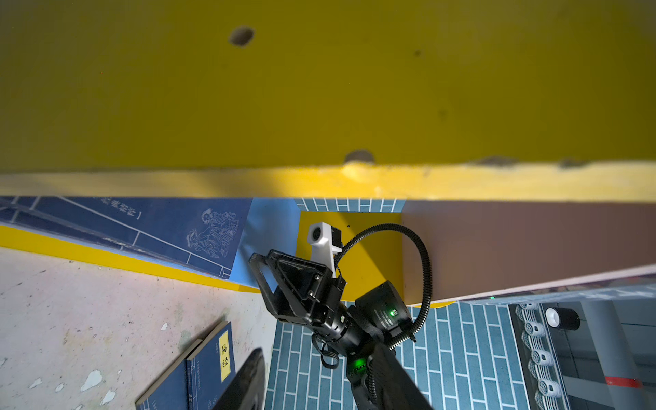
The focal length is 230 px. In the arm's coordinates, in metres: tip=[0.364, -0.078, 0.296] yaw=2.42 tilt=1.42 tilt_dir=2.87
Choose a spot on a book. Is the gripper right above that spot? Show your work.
Book: pixel (165, 396)
Going straight down, the gripper lands: left of the picture
Error right in the picture ≈ 0.216 m
Error up in the picture ≈ -0.200 m
Picture right, in the arm's axes = (cos(yaw), sin(yaw)) = (cos(2.42), sin(2.42)) = (-0.751, 0.661)
Picture up, in the arm's axes = (-sin(yaw), cos(yaw)) = (-0.661, -0.751)
Move = error right * picture right + error up * picture up = 0.216 * (-0.751, 0.661) + (-0.200) * (-0.661, -0.751) = (-0.030, 0.293) m
Target = tip + move = (0.364, -0.078) + (-0.030, 0.293) = (0.334, 0.215) m
Distance to move = sqrt((-0.030)^2 + 0.293^2) = 0.295 m
Lined up (within 0.02 m)? 0.295 >= 0.02, so no
